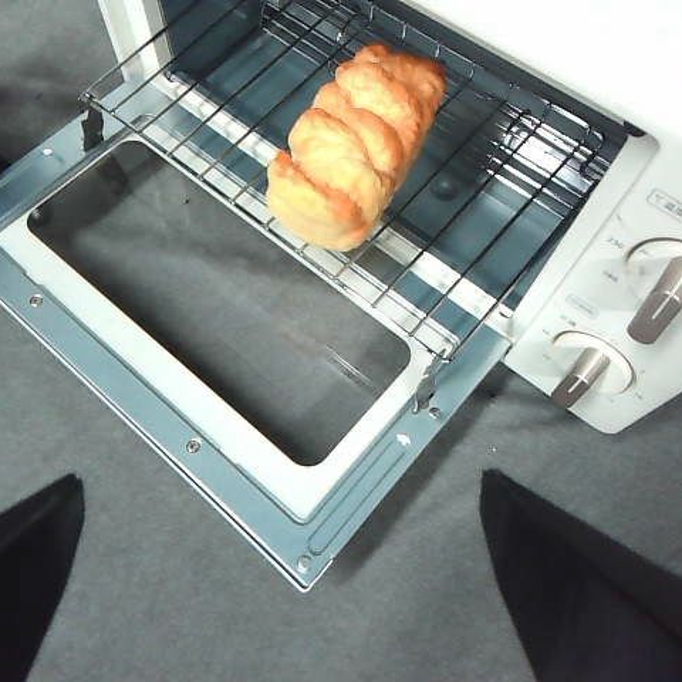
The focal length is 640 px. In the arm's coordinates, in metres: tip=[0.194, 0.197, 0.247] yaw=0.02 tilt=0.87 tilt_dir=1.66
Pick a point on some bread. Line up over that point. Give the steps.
Bread: pixel (357, 141)
Going straight down, the gripper lands at: (315, 611)
Gap right in the picture ~ 0.026 m
Gap up in the picture ~ 0.185 m
Picture right, in the arm's axes = (cos(yaw), sin(yaw)) = (cos(0.02), sin(0.02)) = (1.000, 0.020)
Picture up, in the arm's axes = (-sin(yaw), cos(yaw)) = (-0.020, 1.000)
Move = gap right * picture right + gap up * picture up = 0.026 * (1.000, 0.020) + 0.185 * (-0.020, 1.000) = (0.022, 0.186) m
Target = tip + move = (0.194, 0.197) + (0.022, 0.186) = (0.216, 0.383) m
Length of the move = sqrt(0.022**2 + 0.186**2) = 0.187 m
Lined up before the move (within 0.02 m)? 0.187 >= 0.02, so no
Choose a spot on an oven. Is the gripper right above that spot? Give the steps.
Oven: pixel (290, 370)
Going straight down, the gripper lands at: (315, 611)
Gap right in the picture ~ -0.011 m
Gap up in the picture ~ 0.130 m
Picture right, in the arm's axes = (cos(yaw), sin(yaw)) = (cos(0.02), sin(0.02)) = (1.000, 0.020)
Picture up, in the arm's axes = (-sin(yaw), cos(yaw)) = (-0.020, 1.000)
Move = gap right * picture right + gap up * picture up = -0.011 * (1.000, 0.020) + 0.130 * (-0.020, 1.000) = (-0.014, 0.130) m
Target = tip + move = (0.194, 0.197) + (-0.014, 0.130) = (0.180, 0.327) m
Length of the move = sqrt((-0.014)**2 + 0.130**2) = 0.131 m
Lined up (within 0.02 m)? 0.131 >= 0.02, so no
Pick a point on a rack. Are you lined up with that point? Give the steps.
Rack: pixel (215, 91)
Going straight down, the gripper lands at: (315, 611)
Gap right in the picture ~ -0.059 m
Gap up in the picture ~ 0.315 m
Picture right, in the arm's axes = (cos(yaw), sin(yaw)) = (cos(0.02), sin(0.02)) = (1.000, 0.020)
Picture up, in the arm's axes = (-sin(yaw), cos(yaw)) = (-0.020, 1.000)
Move = gap right * picture right + gap up * picture up = -0.059 * (1.000, 0.020) + 0.315 * (-0.020, 1.000) = (-0.065, 0.314) m
Target = tip + move = (0.194, 0.197) + (-0.065, 0.314) = (0.129, 0.511) m
Length of the move = sqrt((-0.065)**2 + 0.314**2) = 0.321 m
Lined up (within 0.02 m)? 0.321 >= 0.02, so no
